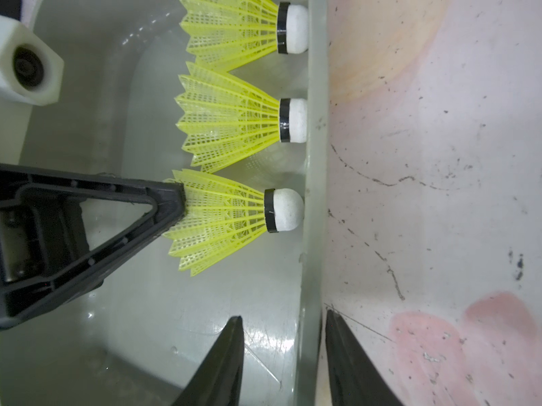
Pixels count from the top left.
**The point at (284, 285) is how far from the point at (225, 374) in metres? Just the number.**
0.091

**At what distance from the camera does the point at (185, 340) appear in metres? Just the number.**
0.190

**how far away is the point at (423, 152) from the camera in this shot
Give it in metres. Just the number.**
0.130

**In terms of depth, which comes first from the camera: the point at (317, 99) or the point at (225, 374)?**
point at (225, 374)

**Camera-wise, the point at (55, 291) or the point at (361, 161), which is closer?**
point at (55, 291)

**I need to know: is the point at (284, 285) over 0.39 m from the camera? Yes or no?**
no

